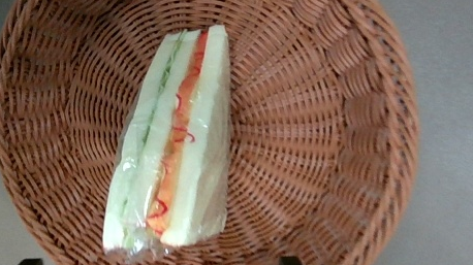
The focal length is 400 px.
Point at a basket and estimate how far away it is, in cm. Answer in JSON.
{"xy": [334, 95], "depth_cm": 27.6}
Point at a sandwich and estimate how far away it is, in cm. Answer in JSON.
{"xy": [172, 145], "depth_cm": 22.3}
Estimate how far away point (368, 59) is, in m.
0.23
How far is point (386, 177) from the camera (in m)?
0.24
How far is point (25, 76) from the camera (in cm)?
29.6
